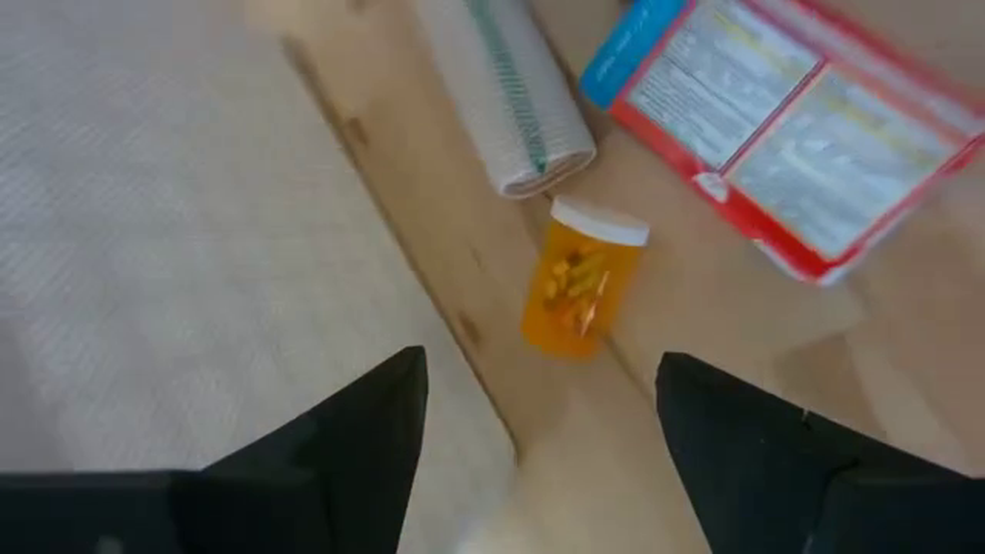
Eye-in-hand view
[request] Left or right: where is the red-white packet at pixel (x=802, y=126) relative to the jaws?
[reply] Should be right.
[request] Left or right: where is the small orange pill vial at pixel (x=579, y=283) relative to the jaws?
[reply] Should be right.
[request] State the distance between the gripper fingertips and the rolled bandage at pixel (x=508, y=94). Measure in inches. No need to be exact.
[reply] Distance is 6 inches.
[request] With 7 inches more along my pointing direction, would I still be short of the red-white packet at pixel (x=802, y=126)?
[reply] no
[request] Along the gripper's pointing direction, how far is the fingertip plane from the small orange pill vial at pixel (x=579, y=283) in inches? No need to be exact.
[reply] The small orange pill vial at pixel (x=579, y=283): 5 inches.
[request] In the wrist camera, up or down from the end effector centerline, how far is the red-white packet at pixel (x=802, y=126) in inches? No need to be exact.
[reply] 2 inches up relative to the gripper axis.
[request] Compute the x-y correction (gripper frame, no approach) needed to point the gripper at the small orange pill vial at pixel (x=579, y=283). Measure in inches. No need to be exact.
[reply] In the end effector's frame, pointing the fingers straight at the small orange pill vial at pixel (x=579, y=283) calls for a shift of 1 inch right and 1 inch down.
